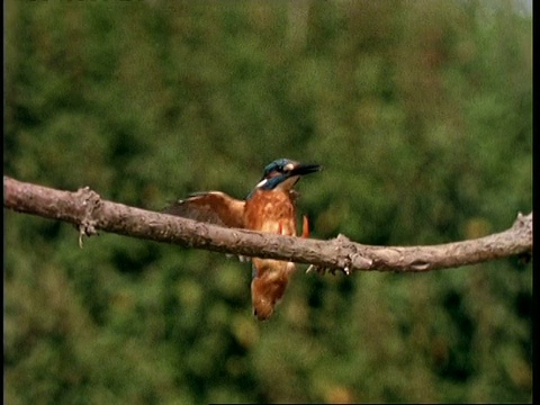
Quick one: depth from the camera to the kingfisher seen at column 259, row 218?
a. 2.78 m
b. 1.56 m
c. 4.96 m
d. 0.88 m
b

